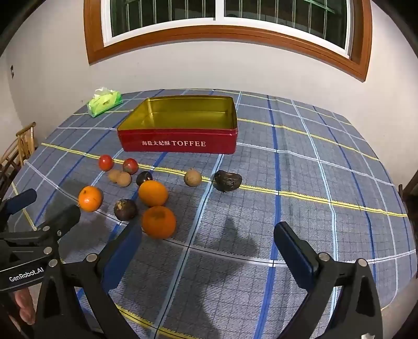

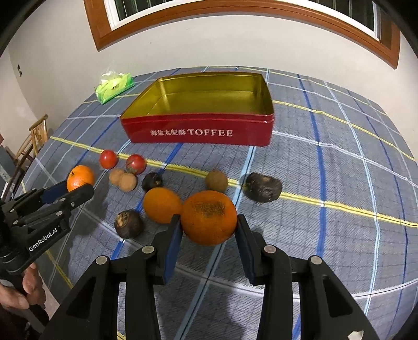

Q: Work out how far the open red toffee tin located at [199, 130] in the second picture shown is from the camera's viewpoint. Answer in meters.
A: about 0.209 m
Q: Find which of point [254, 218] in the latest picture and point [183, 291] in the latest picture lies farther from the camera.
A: point [254, 218] in the latest picture
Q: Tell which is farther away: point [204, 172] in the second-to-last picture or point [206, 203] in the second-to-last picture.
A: point [204, 172] in the second-to-last picture
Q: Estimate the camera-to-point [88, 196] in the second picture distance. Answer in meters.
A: about 0.144 m
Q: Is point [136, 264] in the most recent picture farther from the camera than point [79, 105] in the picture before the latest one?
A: no
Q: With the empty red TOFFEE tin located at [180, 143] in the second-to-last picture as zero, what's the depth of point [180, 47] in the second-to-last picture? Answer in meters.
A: about 0.265 m
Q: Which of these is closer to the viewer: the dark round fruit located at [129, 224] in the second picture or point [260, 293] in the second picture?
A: point [260, 293] in the second picture
